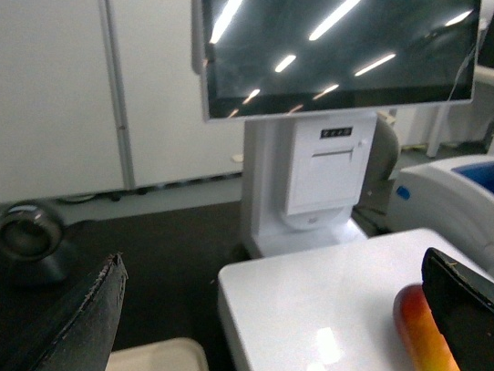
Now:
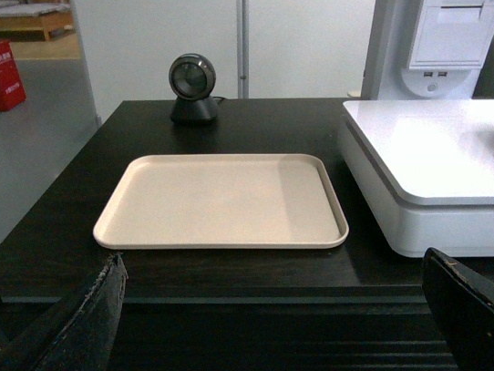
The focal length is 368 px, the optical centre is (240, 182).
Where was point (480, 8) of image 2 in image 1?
[350, 153]
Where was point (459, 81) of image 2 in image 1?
[338, 211]
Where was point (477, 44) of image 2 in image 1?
[350, 183]
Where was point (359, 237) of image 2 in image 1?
out of view
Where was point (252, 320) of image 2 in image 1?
out of view
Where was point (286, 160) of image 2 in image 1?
[159, 351]
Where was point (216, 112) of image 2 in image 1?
[72, 260]
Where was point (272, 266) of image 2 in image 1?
out of view
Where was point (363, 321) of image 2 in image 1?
out of view
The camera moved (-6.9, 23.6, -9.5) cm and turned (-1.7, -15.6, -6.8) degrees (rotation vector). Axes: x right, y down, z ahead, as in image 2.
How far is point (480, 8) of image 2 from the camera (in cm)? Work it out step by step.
In image 1: (350, 153)
Lens distortion: small
Without the rotation = (350, 153) rotated by (1.7, 15.6, 6.8) degrees = (476, 159)
Parallax in y = 159 − 8 = 151 px
Pixels from centre = 159 − 182 = -23 px
Depth = (focal length × move down − pixels from centre × move ahead) ÷ parallax = (368 × 23.6 − (-23) × (-9.5)) ÷ 151 = (8684.8 − 218.5) ÷ 151 = 8466.3 ÷ 151 = 56.1 cm
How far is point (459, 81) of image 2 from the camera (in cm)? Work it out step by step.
In image 1: (338, 211)
Lens distortion: small
Without the rotation = (338, 211) rotated by (1.7, 15.6, 6.8) degrees = (452, 222)
Parallax in y = 222 − 81 = 141 px
Pixels from centre = 222 − 182 = 40 px
Depth = (focal length × move down − pixels from centre × move ahead) ÷ parallax = (368 × 23.6 − 40 × (-9.5)) ÷ 141 = (8684.8 − (-380)) ÷ 141 = 9064.8 ÷ 141 = 64.3 cm
